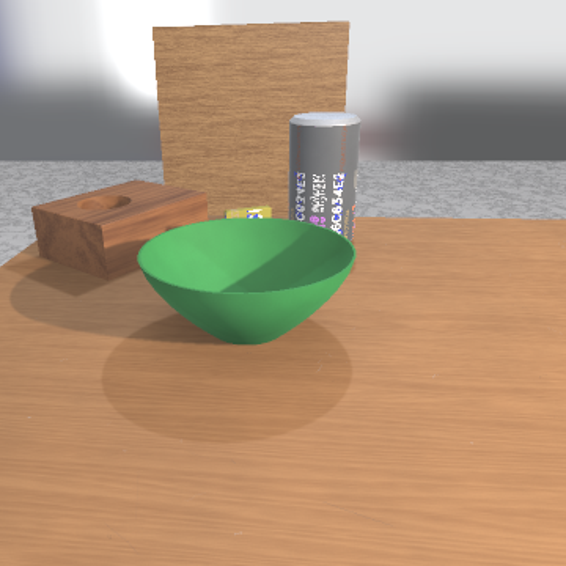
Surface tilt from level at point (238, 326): 51°
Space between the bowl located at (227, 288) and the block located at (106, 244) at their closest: 7.7 cm
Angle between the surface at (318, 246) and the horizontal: 62°
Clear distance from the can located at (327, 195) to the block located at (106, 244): 8.2 cm
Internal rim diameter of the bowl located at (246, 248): 14.2 cm
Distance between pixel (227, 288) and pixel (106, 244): 11.8 cm
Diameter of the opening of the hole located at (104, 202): 5.2 cm
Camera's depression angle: 24°
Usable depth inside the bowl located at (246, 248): 5.2 cm
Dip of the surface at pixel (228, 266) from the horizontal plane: 49°
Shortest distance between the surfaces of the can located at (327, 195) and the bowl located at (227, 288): 9.4 cm
